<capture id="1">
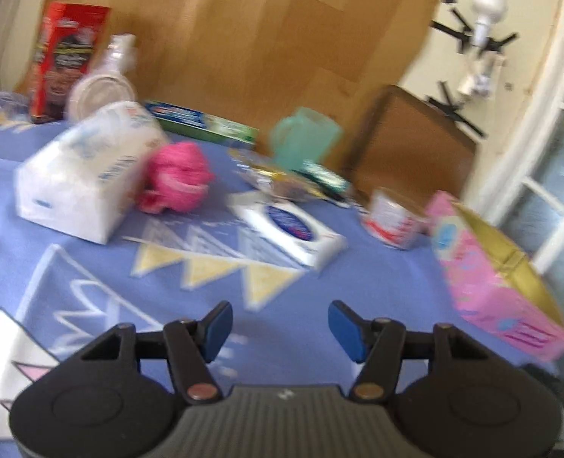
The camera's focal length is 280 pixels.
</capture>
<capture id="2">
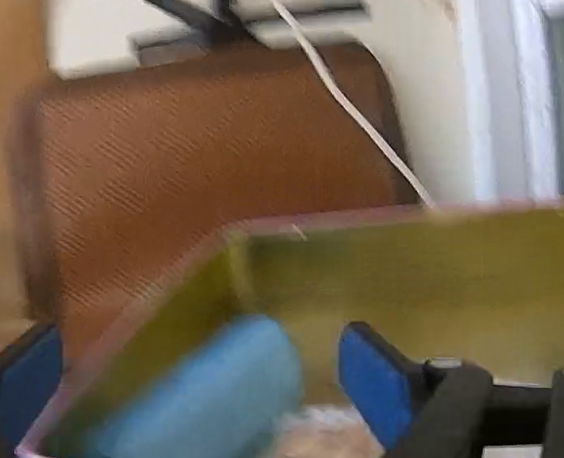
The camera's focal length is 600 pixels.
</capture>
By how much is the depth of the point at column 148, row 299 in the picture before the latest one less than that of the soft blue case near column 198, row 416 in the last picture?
92 mm
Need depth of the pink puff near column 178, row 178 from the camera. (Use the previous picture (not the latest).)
~220 mm
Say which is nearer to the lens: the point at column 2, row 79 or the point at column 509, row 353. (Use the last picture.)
The point at column 509, row 353
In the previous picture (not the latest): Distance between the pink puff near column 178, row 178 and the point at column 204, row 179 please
~22 mm
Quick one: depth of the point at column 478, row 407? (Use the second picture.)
~83 mm
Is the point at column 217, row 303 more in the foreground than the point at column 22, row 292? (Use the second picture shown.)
Yes
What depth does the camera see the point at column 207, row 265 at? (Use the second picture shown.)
~420 mm
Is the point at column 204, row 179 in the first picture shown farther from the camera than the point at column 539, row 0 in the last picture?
No
